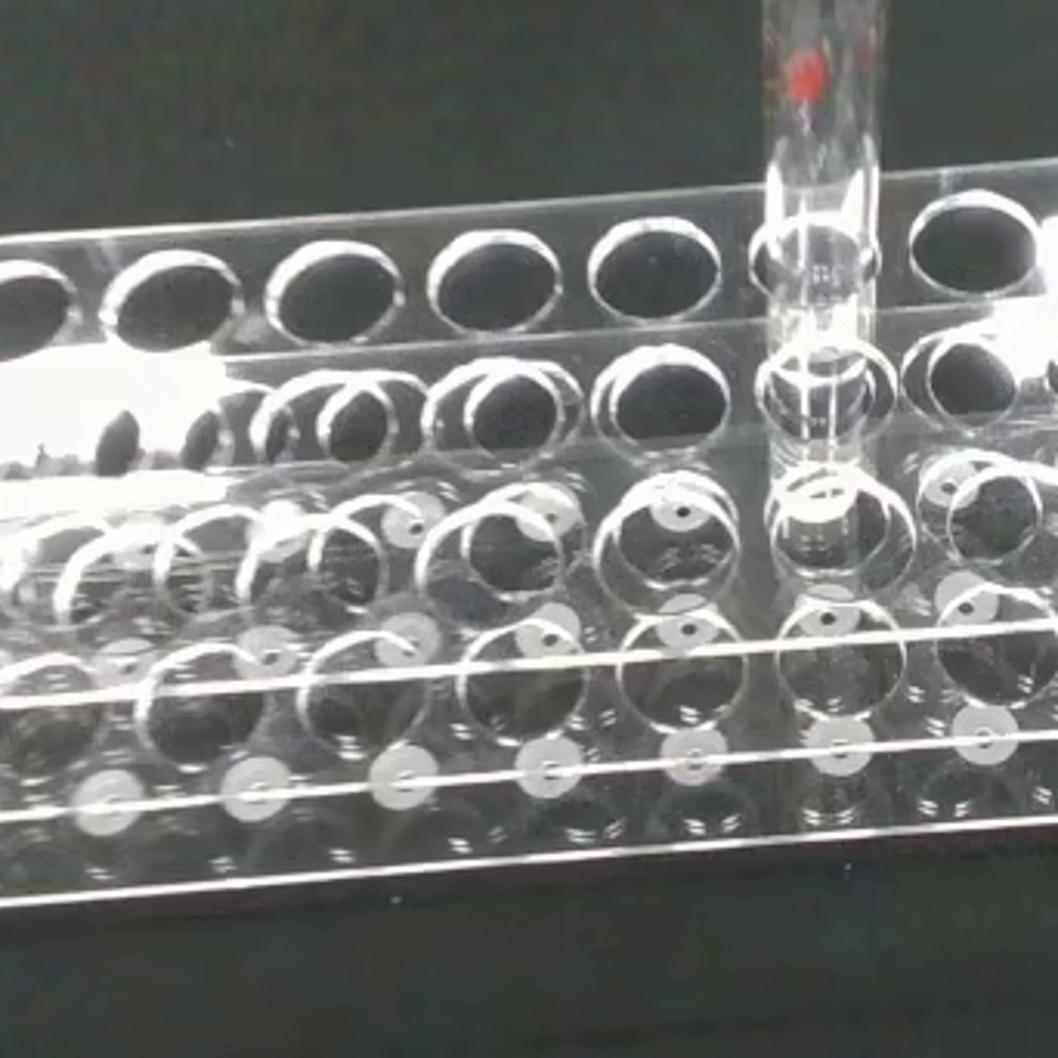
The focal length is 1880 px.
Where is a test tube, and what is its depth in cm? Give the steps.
Position in the image: (827, 196)
Edge pixels: (766, 58), (884, 59)
Span in pixels = √((884 − 766)² + (59 − 58)²) = 118 px
Actual span ≈ 1.6 cm
Distance from the camera = focal length × actual span / span in pixels = 1880 × 1.6 / 118 = 25.5 cm
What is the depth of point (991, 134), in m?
0.385
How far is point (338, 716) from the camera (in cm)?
29.3
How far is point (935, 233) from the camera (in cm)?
30.5
